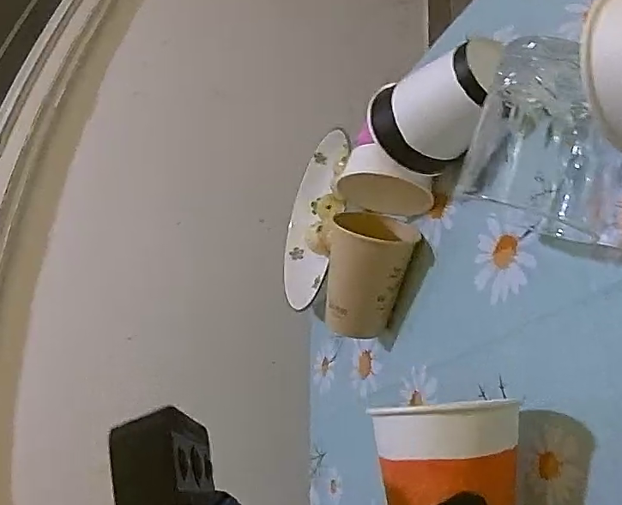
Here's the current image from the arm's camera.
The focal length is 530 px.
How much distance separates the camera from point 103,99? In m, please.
around 0.976 metres
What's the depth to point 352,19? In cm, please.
around 130.9 centimetres
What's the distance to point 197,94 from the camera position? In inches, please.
around 41.6 inches
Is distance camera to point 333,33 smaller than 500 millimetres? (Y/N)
N
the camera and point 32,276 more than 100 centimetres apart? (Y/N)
N
